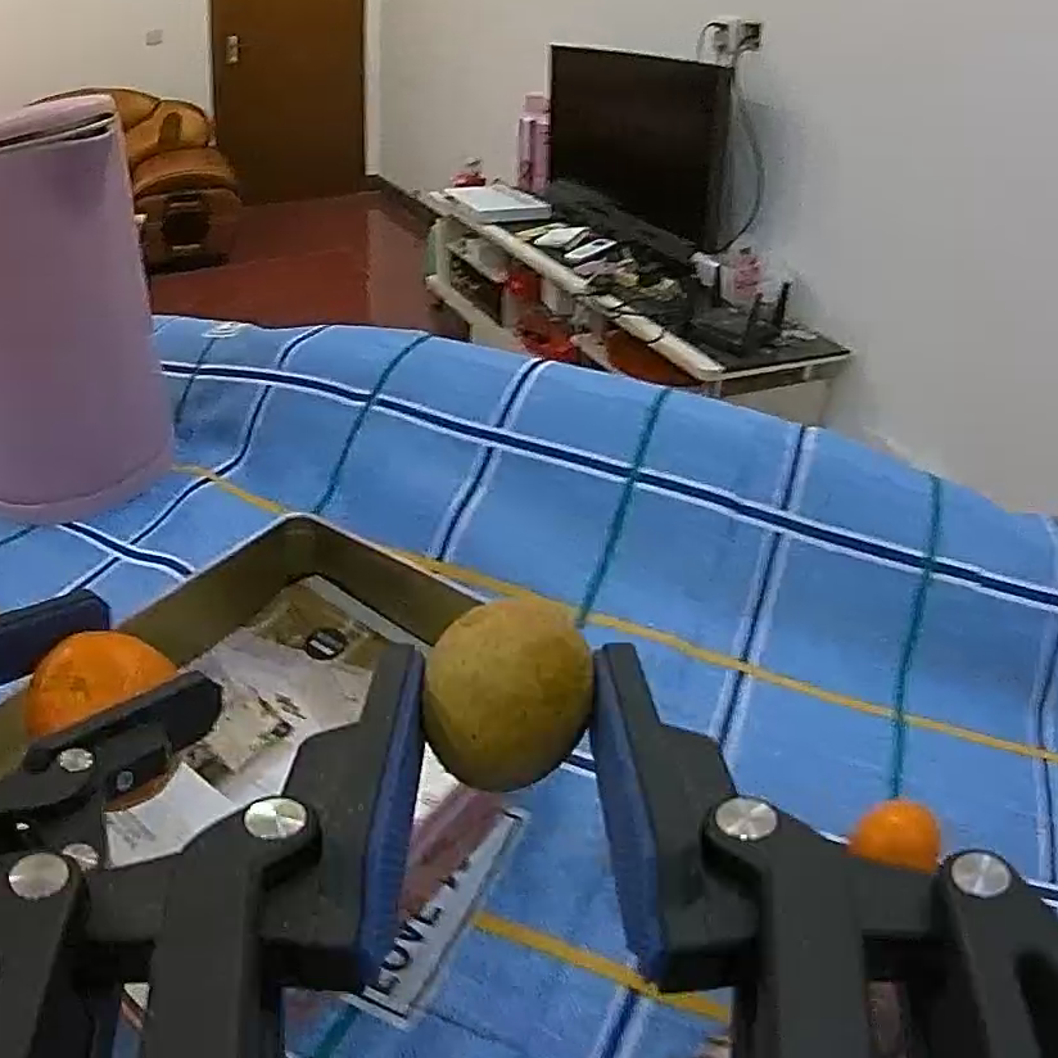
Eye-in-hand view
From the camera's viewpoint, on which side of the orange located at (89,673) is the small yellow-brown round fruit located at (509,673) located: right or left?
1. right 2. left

1

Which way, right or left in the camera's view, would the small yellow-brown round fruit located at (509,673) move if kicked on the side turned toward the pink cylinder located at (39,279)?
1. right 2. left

1

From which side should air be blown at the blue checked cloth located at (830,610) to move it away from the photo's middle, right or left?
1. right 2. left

2

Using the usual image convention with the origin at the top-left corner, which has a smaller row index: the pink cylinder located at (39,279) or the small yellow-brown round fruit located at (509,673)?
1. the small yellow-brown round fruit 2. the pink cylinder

2

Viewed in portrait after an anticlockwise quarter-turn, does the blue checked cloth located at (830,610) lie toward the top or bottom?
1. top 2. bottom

1

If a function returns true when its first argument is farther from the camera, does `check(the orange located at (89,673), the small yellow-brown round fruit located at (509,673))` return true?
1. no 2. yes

2

